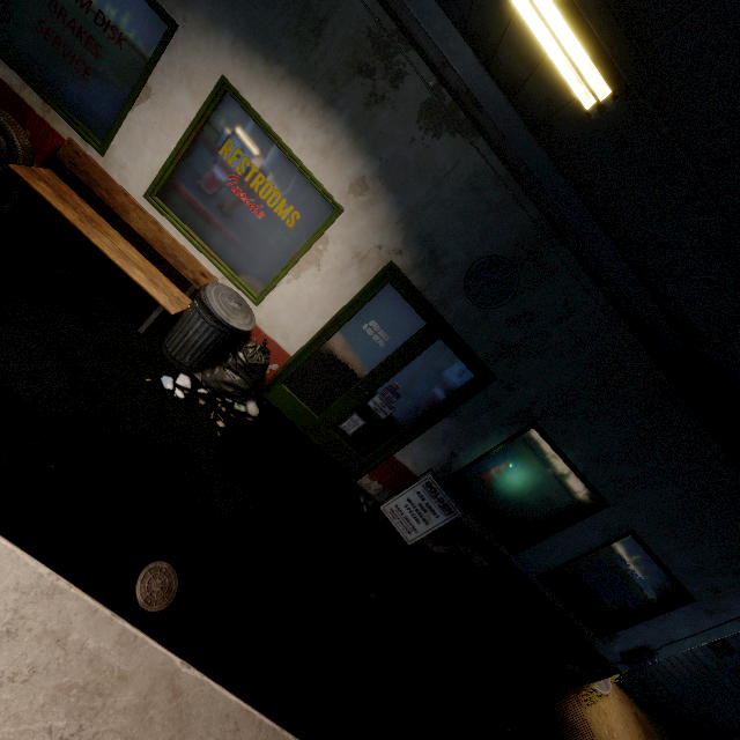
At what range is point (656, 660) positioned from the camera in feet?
19.7

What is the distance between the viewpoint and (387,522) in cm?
522

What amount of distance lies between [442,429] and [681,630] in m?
5.23

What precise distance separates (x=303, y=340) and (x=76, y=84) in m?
3.60

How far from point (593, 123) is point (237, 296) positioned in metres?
3.72

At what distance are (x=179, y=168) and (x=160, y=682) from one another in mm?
4670

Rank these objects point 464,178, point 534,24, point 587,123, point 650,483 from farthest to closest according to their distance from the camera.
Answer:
point 650,483 > point 464,178 > point 587,123 > point 534,24

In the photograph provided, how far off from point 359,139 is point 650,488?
564 cm

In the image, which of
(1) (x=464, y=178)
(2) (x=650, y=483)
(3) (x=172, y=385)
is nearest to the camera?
(1) (x=464, y=178)

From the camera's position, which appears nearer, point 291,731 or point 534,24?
point 534,24

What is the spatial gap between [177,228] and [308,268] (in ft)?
5.24

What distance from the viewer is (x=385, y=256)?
4207 mm

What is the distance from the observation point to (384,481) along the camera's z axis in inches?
213

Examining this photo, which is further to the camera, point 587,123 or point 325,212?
point 325,212

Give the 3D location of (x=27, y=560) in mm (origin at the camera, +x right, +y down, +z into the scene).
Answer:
(-2009, 1114, 2168)

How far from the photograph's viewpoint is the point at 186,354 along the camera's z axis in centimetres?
421

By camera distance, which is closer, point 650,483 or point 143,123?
point 143,123

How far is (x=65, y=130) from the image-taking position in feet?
13.4

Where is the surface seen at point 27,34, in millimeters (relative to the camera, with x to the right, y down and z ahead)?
(-3556, -3484, 3838)

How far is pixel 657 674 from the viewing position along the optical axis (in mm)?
7820

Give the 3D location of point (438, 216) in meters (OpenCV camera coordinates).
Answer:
(0.74, -1.65, 3.99)

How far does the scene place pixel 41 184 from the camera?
151 inches

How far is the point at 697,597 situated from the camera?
5551 millimetres
